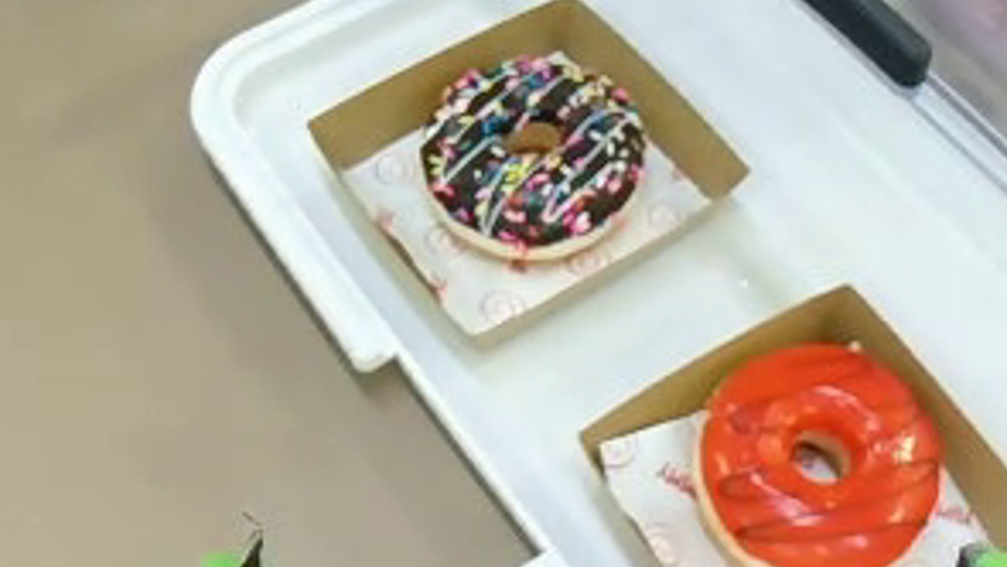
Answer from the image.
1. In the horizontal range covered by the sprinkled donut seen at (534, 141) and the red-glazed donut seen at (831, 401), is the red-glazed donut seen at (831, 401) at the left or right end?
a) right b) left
a)
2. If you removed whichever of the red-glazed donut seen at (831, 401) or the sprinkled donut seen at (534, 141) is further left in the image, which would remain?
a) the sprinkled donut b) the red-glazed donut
b)
